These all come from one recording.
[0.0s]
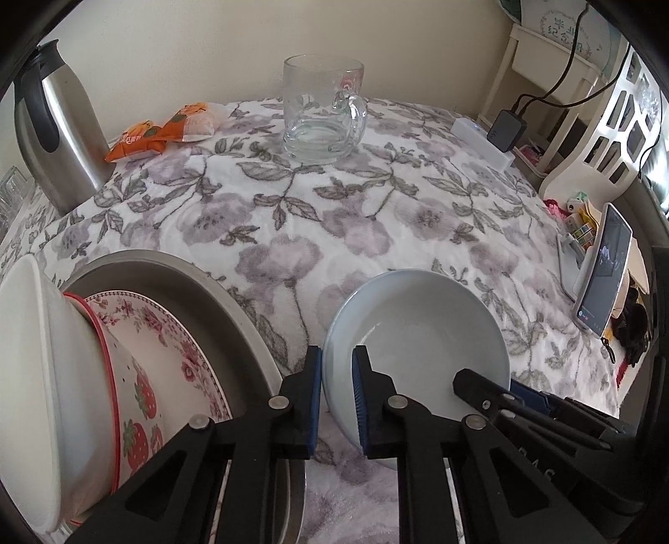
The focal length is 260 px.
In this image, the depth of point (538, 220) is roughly 277 mm.
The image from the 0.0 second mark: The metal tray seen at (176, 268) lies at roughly 128 mm from the camera.
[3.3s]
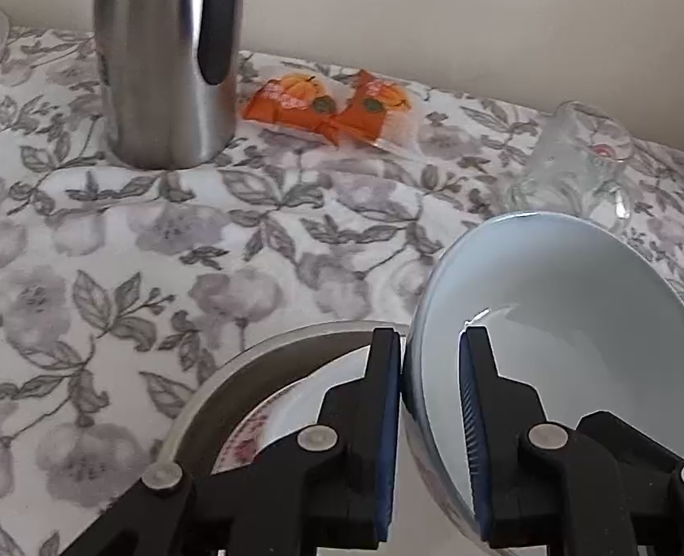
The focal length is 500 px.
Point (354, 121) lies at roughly 445 mm from the camera.
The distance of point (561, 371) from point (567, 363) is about 4 mm.
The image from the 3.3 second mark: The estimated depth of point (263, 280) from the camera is 373 mm.
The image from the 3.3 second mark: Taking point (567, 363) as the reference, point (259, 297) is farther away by 205 mm.
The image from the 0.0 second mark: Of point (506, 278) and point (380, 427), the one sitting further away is point (506, 278).
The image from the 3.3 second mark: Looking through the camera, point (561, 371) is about 159 mm away.
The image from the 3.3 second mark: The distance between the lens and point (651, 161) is 554 mm.
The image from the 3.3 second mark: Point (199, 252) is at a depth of 376 mm.
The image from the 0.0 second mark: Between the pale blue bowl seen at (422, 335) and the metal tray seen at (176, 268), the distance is 159 mm.
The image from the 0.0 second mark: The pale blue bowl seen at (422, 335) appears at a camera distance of 160 mm.
